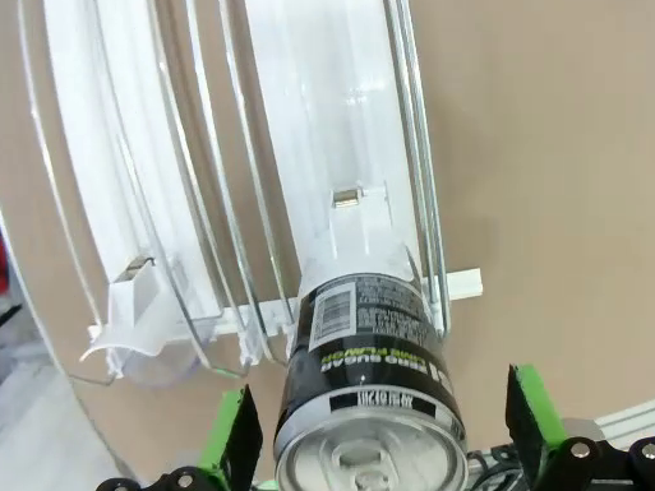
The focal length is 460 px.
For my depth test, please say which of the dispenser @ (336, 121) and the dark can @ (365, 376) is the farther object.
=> The dispenser.
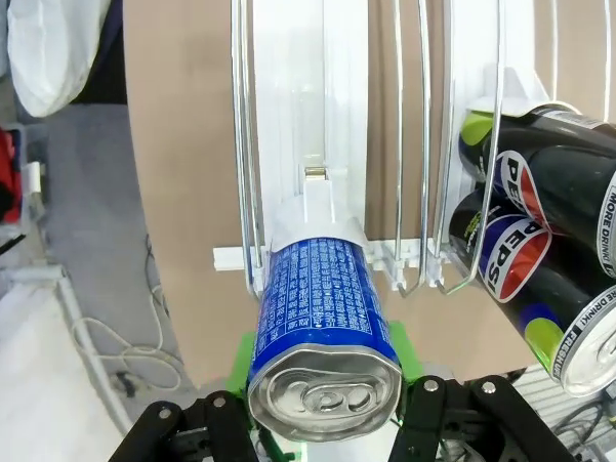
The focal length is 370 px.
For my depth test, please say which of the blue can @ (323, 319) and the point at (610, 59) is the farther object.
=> The point at (610, 59).
